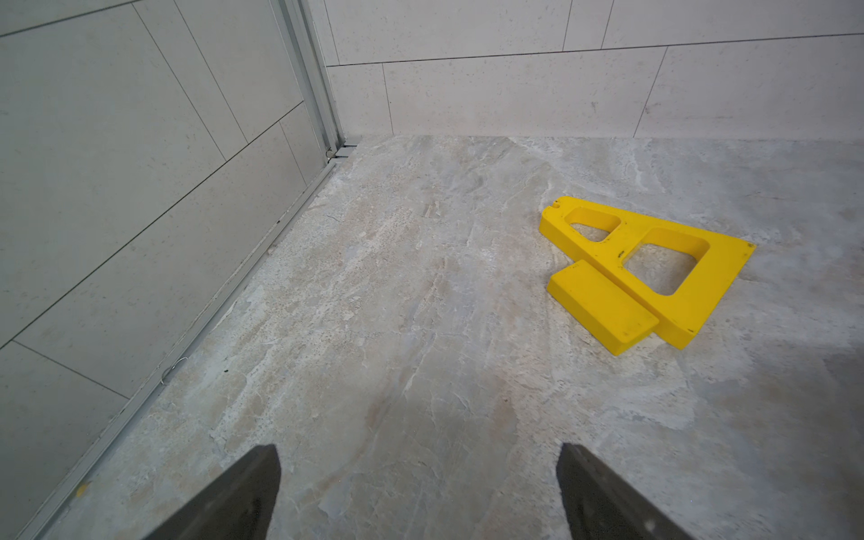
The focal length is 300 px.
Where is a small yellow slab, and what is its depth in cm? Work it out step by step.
Position in the image: (595, 300)
Edges: (582, 324), (617, 287)
Apparent span = √((617 − 582)² + (324 − 287)²) = 51 px
Actual span ≈ 3.1 cm
Depth = focal length × actual span ÷ apparent span = 300 × 3.1 ÷ 51 = 18.2 cm
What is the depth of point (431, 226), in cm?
27.6
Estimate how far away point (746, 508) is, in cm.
13.0
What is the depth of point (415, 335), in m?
0.20
